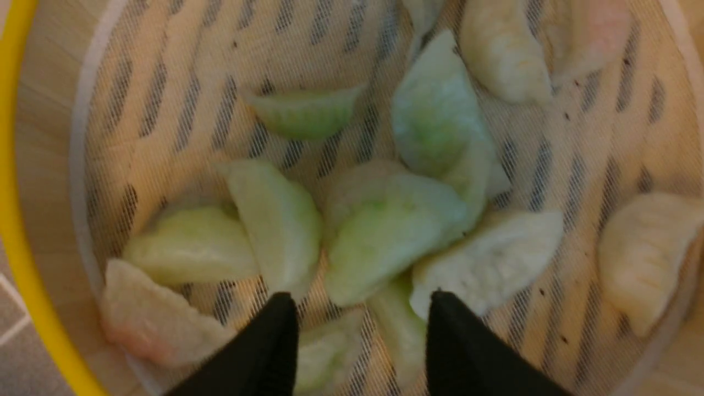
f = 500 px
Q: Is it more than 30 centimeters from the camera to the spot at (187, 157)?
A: Nope
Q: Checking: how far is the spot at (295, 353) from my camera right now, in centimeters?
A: About 11.0 centimeters
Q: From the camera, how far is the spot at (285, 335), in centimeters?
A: About 9.7 centimeters
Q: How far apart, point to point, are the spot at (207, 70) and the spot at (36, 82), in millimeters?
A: About 57 millimeters
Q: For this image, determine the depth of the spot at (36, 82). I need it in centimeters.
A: About 15.5 centimeters
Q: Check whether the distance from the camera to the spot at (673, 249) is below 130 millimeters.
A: Nope
